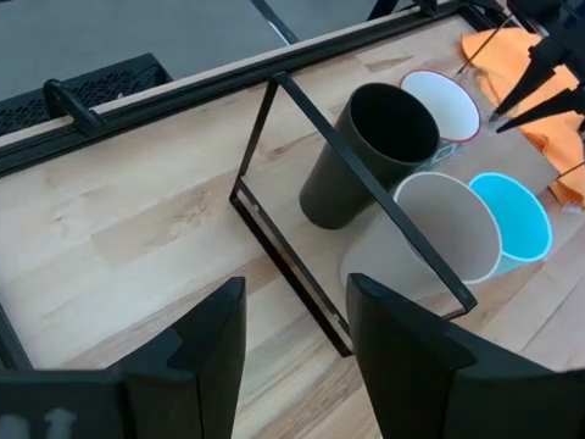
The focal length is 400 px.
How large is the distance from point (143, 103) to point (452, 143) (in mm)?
320

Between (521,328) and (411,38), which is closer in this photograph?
(521,328)

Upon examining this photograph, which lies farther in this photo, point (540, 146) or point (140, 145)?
point (540, 146)

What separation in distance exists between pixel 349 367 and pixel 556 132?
530mm

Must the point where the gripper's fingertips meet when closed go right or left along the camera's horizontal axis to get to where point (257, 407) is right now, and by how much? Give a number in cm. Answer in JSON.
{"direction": "left", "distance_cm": 3.2}

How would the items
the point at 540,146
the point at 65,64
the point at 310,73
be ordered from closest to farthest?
the point at 310,73 < the point at 540,146 < the point at 65,64

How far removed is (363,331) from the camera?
0.305 feet

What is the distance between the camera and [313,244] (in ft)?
1.265

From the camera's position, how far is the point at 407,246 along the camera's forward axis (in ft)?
0.868

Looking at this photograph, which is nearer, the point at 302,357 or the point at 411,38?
the point at 302,357

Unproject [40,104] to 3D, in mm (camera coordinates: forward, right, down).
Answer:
(698, -471, -216)

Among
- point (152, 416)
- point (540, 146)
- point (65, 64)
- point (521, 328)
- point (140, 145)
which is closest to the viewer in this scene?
point (152, 416)

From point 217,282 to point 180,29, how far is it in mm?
1646

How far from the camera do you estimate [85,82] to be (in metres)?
0.748

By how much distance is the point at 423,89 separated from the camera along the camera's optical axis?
0.388 metres

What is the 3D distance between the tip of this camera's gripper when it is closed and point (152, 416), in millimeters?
72

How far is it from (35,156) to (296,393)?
1.114ft

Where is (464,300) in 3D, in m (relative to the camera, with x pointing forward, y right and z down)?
(0.242, 0.101, 0.048)

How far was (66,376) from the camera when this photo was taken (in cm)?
3.3

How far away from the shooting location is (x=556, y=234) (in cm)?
57.4

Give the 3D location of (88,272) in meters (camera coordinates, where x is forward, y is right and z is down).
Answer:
(0.346, -0.187, 0.049)

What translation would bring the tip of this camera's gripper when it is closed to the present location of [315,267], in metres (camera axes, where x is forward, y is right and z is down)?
(0.265, 0.020, 0.025)

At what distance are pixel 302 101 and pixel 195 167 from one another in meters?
0.196

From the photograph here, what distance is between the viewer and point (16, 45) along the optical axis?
1.385 meters

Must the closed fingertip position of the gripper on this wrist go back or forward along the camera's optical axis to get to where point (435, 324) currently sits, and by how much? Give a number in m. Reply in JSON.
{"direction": "back", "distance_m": 0.033}

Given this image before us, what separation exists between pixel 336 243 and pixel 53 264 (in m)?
0.266

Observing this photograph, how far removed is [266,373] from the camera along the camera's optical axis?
360 millimetres
